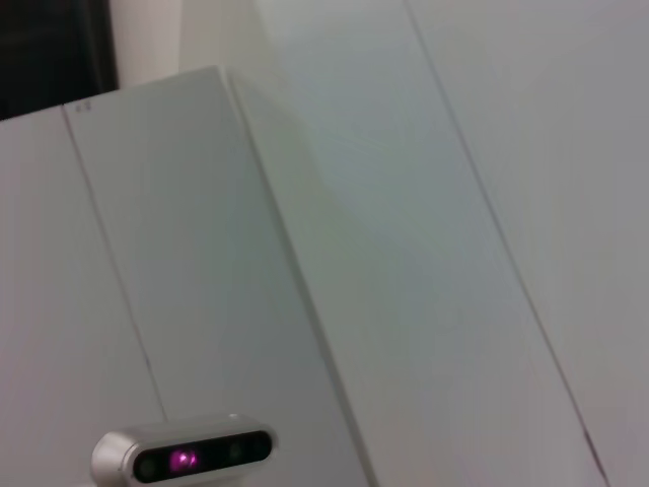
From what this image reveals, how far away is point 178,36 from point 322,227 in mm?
832

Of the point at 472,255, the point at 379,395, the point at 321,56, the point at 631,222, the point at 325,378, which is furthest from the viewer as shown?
the point at 325,378

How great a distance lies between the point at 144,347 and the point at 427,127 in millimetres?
900

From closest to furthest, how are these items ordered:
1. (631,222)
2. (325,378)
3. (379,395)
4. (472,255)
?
(631,222), (472,255), (379,395), (325,378)

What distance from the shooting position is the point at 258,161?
1.398 meters

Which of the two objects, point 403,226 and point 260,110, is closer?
point 403,226

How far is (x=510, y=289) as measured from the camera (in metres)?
0.626

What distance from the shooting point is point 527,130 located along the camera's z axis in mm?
531

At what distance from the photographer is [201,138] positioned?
55.22 inches

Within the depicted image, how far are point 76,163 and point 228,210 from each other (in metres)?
0.347

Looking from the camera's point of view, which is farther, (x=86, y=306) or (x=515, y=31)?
(x=86, y=306)

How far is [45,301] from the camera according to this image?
4.324 ft

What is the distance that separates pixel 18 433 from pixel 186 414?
0.337 meters

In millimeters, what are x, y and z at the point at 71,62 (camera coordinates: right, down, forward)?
(-1798, -1270, 4288)

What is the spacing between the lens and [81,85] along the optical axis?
4.253 meters

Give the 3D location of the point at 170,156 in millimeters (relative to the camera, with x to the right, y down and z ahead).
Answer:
(-363, -202, 1391)

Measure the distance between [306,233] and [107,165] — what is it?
1.639 feet

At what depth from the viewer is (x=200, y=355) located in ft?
4.384

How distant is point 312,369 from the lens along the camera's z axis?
1.355m

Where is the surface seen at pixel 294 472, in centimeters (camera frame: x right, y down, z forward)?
(-7.9, 48.5, 132.3)

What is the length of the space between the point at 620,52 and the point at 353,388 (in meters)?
0.952

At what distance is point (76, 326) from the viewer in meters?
1.318

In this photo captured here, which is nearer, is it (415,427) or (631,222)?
(631,222)
